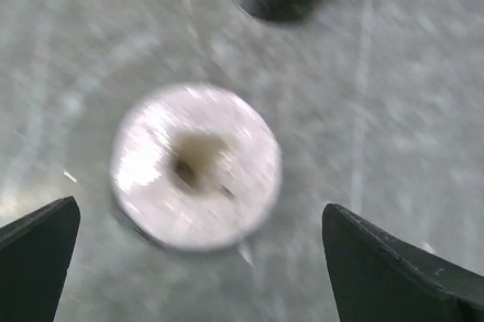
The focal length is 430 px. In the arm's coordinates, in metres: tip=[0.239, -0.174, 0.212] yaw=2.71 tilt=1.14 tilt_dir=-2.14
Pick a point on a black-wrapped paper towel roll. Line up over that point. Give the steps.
Black-wrapped paper towel roll: at (196, 159)
Going straight down, the gripper lands at: (157, 231)
Offset right in the picture ~ 0.021 m
Offset up in the picture ~ 0.042 m
Picture right, in the arm's axes = (cos(yaw), sin(yaw)) = (cos(2.71), sin(2.71)) = (-0.908, 0.418)
Picture up, in the arm's axes = (-sin(yaw), cos(yaw)) = (-0.418, -0.908)
Move = offset right * picture right + offset up * picture up = 0.021 * (-0.908, 0.418) + 0.042 * (-0.418, -0.908) = (-0.037, -0.029) m
Goal = tip + move = (0.239, -0.174) + (-0.037, -0.029) = (0.202, -0.203) m
Distance to move = sqrt((-0.037)**2 + (-0.029)**2) = 0.047 m
Lined up to begin with (within 0.02 m)? 0.047 >= 0.02, so no
